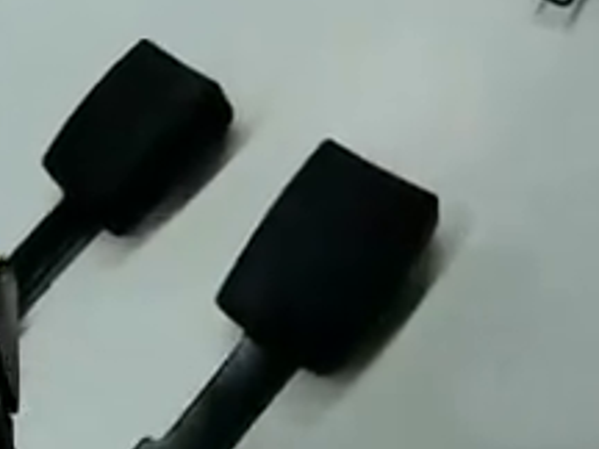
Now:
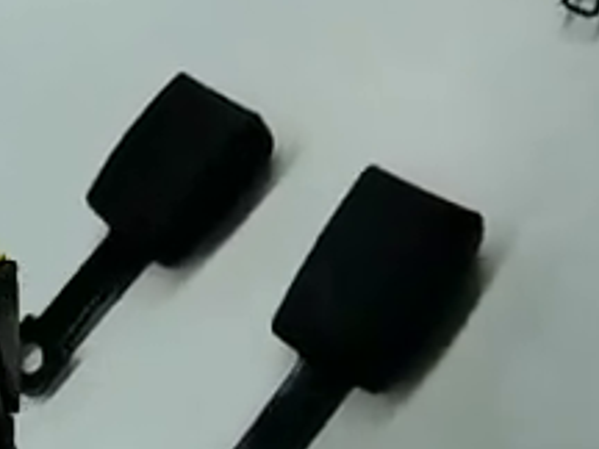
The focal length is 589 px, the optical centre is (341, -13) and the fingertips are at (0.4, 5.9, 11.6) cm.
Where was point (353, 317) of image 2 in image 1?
[301, 295]
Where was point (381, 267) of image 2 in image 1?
[332, 245]
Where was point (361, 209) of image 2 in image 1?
[315, 184]
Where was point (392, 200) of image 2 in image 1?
[347, 177]
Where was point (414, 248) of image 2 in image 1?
[367, 227]
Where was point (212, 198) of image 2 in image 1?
[165, 166]
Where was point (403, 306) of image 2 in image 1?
[351, 285]
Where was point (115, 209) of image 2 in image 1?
[69, 174]
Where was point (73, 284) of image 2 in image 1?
[25, 248]
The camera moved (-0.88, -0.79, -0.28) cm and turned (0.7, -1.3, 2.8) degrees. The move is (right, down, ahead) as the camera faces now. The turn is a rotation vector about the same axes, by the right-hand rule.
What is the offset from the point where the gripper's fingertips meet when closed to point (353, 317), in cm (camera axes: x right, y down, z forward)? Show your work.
Match in image 1: (301, 295)
Lens distortion: too large to triangulate
Depth ≈ 17.4 cm
Right of the camera ≈ 0.4 cm
Down from the camera ≈ 11.0 cm
From the fingertips = (right, down, depth) - fingertips = (0.4, 11.0, 17.4) - (0.4, 5.9, 11.6) = (0.0, 5.1, 5.8) cm
Would closing now pinch that exact spot? no
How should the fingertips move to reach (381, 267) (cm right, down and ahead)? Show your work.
Match in image 1: (332, 245)
Lens distortion: too large to triangulate
Depth ≈ 18.4 cm
Right of the camera ≈ 1.3 cm
Down from the camera ≈ 9.5 cm
From the fingertips = (right, down, depth) - fingertips = (1.3, 9.5, 18.4) - (0.4, 5.9, 11.6) = (0.9, 3.6, 6.8) cm
Would closing now pinch that exact spot? no
